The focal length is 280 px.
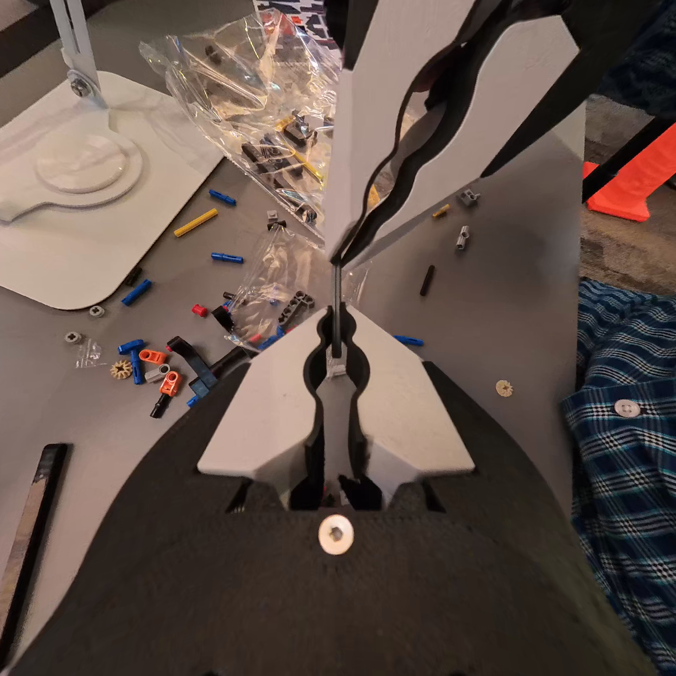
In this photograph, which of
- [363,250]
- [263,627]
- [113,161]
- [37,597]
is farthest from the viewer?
[113,161]

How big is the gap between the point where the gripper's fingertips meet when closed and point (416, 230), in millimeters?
159

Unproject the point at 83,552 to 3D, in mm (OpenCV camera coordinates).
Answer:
(-139, 118, 156)

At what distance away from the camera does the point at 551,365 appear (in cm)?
23.3

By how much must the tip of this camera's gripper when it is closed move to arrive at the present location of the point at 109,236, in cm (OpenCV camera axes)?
(-17.7, -6.3, 6.8)

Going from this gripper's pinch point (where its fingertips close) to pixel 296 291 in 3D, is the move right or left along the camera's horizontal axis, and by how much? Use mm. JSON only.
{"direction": "left", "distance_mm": 33}

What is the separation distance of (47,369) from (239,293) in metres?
0.130

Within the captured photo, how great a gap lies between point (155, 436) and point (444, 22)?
23.3cm

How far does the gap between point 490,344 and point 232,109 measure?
13.14 inches

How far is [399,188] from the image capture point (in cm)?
11.5

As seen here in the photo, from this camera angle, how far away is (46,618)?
145 millimetres

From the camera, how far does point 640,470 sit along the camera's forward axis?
6.83 inches

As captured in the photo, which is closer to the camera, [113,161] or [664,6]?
[664,6]

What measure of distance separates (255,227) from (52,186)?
154mm

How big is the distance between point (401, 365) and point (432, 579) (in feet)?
0.189

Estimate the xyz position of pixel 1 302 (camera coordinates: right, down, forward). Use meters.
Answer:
(-0.232, -0.025, 0.195)

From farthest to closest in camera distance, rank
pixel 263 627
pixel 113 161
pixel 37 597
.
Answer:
pixel 113 161 → pixel 37 597 → pixel 263 627

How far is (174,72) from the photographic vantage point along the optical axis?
25.0 centimetres

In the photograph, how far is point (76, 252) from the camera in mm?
211

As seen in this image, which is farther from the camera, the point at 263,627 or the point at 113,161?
the point at 113,161

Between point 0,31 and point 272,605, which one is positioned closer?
point 272,605

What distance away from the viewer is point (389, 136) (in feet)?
0.315

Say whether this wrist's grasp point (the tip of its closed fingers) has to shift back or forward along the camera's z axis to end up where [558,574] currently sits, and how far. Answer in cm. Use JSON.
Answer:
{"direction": "back", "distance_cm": 10.4}

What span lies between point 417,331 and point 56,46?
0.456 metres

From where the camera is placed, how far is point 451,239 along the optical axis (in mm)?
266

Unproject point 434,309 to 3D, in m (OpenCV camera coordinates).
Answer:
(0.081, -0.024, 0.238)

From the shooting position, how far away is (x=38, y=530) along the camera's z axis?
154 mm
